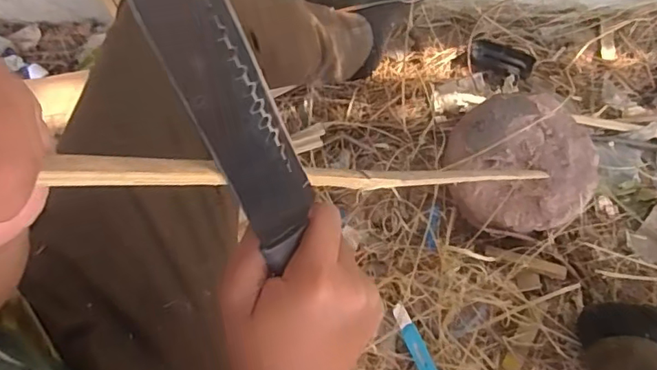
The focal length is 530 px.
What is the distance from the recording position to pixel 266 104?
0.836ft

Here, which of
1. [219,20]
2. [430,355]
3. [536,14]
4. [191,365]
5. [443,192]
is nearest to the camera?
[219,20]

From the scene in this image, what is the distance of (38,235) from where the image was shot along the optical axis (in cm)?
44.8

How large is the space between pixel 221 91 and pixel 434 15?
0.814m

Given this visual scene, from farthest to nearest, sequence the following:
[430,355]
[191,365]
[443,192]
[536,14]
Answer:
[536,14], [443,192], [430,355], [191,365]

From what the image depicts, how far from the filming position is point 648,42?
0.898 metres

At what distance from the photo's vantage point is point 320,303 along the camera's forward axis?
0.287 metres

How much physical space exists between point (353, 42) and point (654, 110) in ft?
1.717

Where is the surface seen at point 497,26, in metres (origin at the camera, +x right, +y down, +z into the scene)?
(0.314, -0.292, 0.938)

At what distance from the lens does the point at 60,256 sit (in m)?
0.444

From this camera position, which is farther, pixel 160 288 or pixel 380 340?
pixel 380 340

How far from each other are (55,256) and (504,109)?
58.7 cm

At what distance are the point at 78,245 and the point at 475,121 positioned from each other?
53.7 cm

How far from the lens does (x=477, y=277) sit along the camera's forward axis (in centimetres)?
74.5

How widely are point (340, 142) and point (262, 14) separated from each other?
0.945 feet

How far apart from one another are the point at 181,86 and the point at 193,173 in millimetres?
42

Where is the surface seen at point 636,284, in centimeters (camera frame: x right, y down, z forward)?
(45.0, 14.5, 73.9)

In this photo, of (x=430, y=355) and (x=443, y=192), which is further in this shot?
(x=443, y=192)

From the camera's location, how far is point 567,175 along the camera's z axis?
2.339ft

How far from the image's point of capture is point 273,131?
0.265 meters

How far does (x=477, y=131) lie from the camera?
75.2 cm

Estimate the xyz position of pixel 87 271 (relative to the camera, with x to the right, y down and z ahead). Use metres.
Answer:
(-0.185, 0.067, 0.442)

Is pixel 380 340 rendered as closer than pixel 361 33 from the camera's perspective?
Yes
